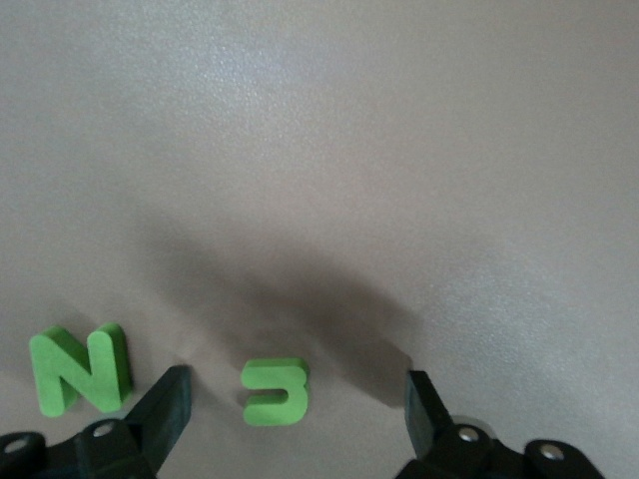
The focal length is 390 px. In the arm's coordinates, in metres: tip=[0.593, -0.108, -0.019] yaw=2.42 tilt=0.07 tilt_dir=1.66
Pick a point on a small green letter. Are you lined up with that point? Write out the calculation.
Small green letter: at (283, 408)
Where the gripper would land: (298, 389)
Offset right in the image ≈ -0.006 m
Offset up in the image ≈ 0.004 m
Image right, in the arm's axes = (cos(yaw), sin(yaw)) = (cos(2.42), sin(2.42)) = (-0.751, 0.661)
Image up, in the arm's axes = (-sin(yaw), cos(yaw)) = (-0.661, -0.751)
Move = offset right × image right + offset up × image up = -0.006 × (-0.751, 0.661) + 0.004 × (-0.661, -0.751) = (0.002, -0.007) m
New position = tip + move = (0.593, -0.108) + (0.002, -0.007) = (0.595, -0.115) m
Length of the move = √(0.002² + (-0.007)²) = 0.007 m
Lined up (within 0.02 m)? 0.007 < 0.02, so yes
